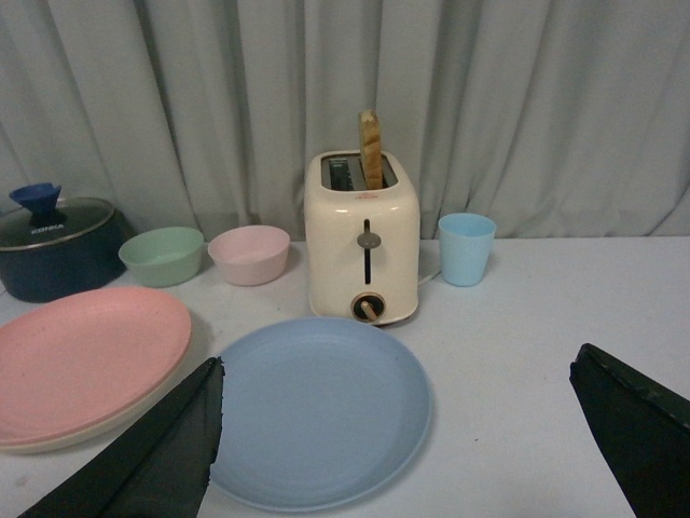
[request] Suppose the cream toaster stays put and the light blue cup is blown toward it. Would the light blue cup drift to the right in the photo?
[reply] no
[request] With the light blue cup in the right hand and the cream toaster in the left, each pinched across its width, which hand has the smaller gap between its fingers, left arm or right arm?
[reply] right arm
[request] Would the light blue cup have to move leftward in the picture to reach its centre?
[reply] yes
